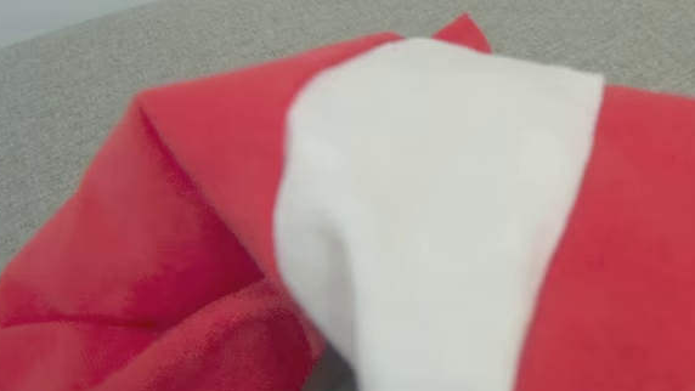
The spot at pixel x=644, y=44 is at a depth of 262 mm.
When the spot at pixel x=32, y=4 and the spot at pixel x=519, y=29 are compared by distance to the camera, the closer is the spot at pixel x=519, y=29.
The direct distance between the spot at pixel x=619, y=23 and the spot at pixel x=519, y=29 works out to 49 mm.
